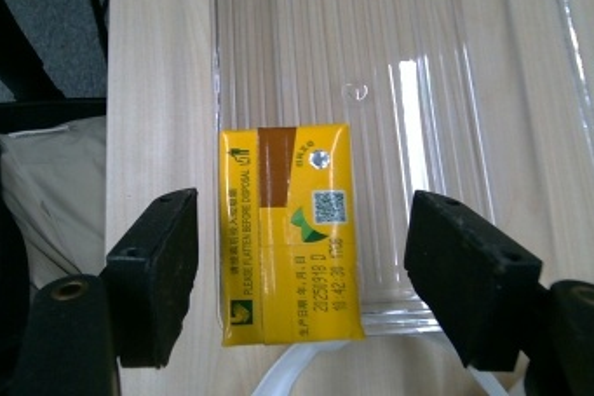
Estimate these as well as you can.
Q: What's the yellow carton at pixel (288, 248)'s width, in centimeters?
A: 3.8 cm
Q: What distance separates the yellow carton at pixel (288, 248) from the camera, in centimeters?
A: 10.8 cm
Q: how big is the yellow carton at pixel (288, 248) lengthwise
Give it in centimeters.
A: 6.1 cm
